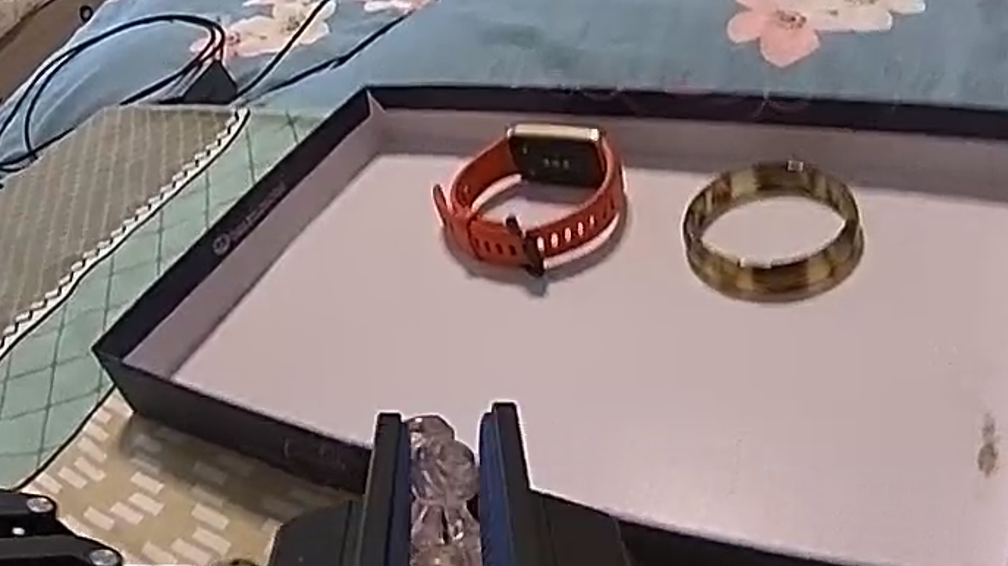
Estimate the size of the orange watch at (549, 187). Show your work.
Physical size: about 6.9 cm
Edge pixels: (457, 245), (612, 148)
Size in the image = sqrt((612 - 457)^2 + (245 - 148)^2) = 183 px
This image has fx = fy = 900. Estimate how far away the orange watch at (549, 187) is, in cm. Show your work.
Depth = focal length * physical size / size in the image = 900 * 6.9 / 183 = 33.9 cm
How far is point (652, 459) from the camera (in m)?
0.24
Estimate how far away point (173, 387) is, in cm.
28.0
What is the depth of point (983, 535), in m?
0.18
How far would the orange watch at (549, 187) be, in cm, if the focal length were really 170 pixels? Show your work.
Depth = focal length * physical size / size in the image = 170 * 6.9 / 183 = 6.4 cm
